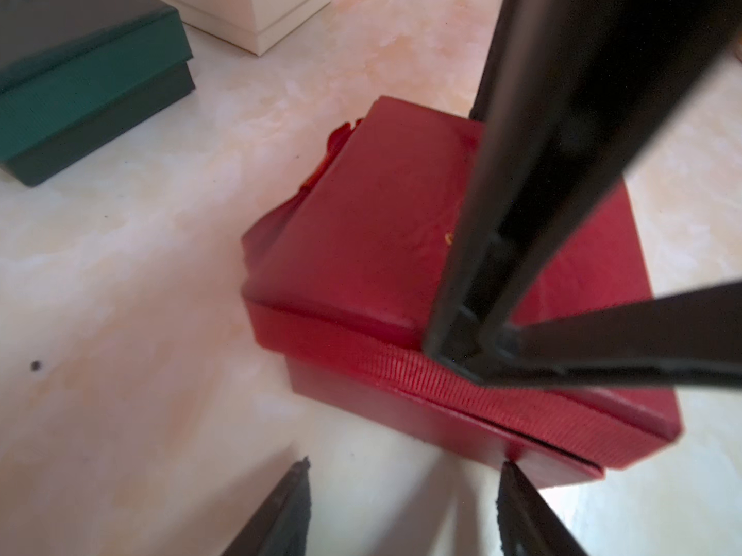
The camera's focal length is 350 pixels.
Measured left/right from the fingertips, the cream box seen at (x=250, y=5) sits 8 centimeters to the left.
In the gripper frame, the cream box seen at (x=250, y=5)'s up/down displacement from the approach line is 12 centimeters up.
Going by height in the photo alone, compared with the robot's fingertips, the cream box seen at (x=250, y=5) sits higher.
